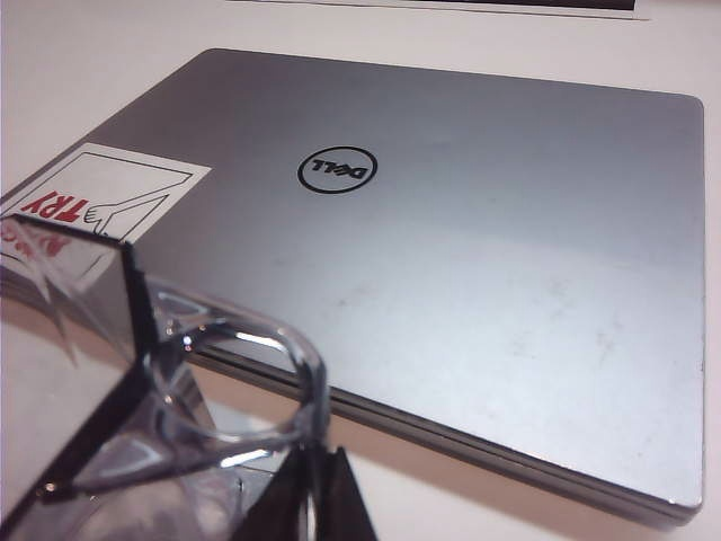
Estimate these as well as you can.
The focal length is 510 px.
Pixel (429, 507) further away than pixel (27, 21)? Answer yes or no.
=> No.
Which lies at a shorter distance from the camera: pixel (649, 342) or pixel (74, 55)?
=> Pixel (649, 342), by the look of it.
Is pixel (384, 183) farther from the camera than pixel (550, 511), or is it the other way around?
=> That's pixel (384, 183).
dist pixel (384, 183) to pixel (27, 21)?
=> roughly 516 millimetres
